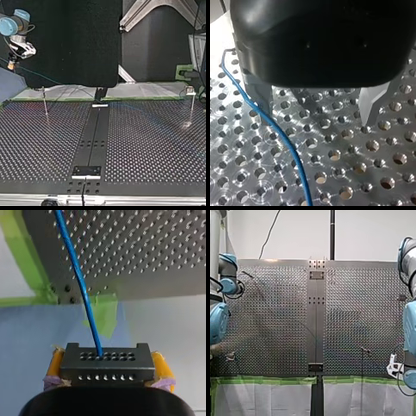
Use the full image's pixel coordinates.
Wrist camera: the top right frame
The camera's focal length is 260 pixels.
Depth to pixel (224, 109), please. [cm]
23.2 centimeters.
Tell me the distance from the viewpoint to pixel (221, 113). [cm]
It's about 22.9 centimeters away.
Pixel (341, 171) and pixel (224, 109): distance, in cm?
Straight line: 11.9 centimeters.
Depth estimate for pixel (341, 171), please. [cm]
Roughly 18.6 centimeters.
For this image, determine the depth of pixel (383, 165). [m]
0.185 meters or so.
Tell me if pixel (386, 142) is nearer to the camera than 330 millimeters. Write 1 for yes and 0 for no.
1
